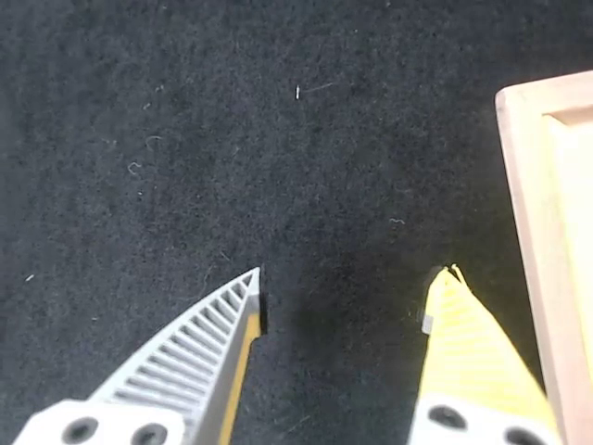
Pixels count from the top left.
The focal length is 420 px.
The camera is separated from the point at (371, 26) by five inches.
From the viewpoint of this photo, the point at (211, 41) is six inches away.
The range from the camera to the point at (458, 312) is four inches.
From where the picture was taken, the point at (531, 102) is about five inches away.
